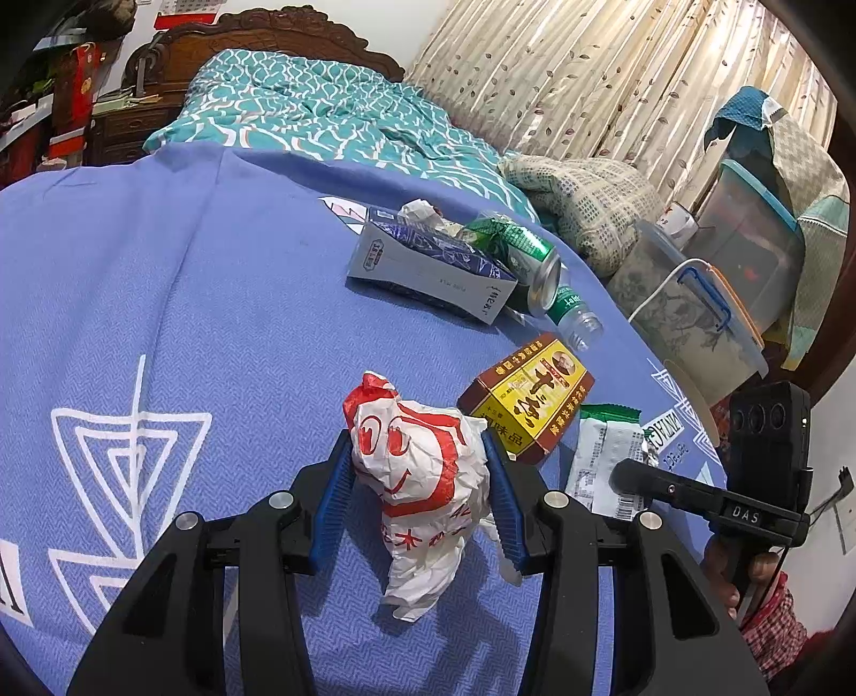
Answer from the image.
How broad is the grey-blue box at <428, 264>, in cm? Measured across, the grey-blue box at <428, 264> comes to 5.3 centimetres.
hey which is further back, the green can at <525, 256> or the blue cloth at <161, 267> Between the green can at <525, 256> and the blue cloth at <161, 267>, the greater distance from the camera belongs to the green can.
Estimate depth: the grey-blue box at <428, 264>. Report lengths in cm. The camera is separated from the grey-blue box at <428, 264> by 22.3 centimetres.
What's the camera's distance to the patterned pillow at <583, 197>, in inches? In camera coordinates, the patterned pillow at <583, 197> has a depth of 25.3 inches.
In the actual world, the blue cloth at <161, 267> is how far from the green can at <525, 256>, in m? In the real scene, the blue cloth at <161, 267> and the green can at <525, 256> are separated by 0.265 metres, point to point.
